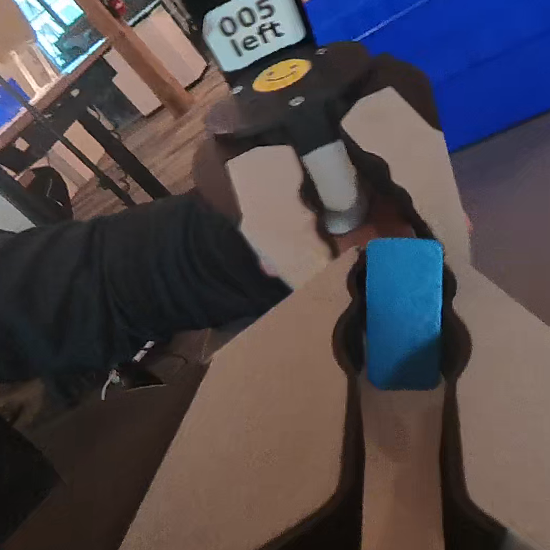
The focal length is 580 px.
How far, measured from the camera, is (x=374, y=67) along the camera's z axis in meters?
0.234

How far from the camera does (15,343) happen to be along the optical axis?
1.501 ft

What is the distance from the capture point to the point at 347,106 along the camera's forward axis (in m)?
0.229

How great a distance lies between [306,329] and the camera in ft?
0.340
